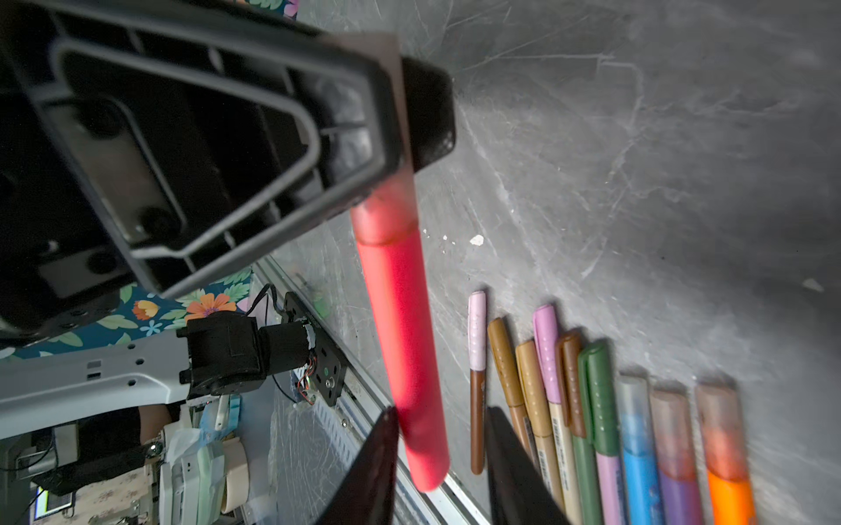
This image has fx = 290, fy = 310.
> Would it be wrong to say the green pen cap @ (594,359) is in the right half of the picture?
No.
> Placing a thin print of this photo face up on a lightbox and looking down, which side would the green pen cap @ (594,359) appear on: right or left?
Right.
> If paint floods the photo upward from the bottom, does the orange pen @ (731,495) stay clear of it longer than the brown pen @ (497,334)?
No.
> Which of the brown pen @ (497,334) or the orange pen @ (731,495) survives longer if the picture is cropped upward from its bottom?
The brown pen.
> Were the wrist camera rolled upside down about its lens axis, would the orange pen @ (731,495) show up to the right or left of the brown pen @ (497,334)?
Left.
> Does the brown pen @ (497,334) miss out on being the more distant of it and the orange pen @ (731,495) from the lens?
No.
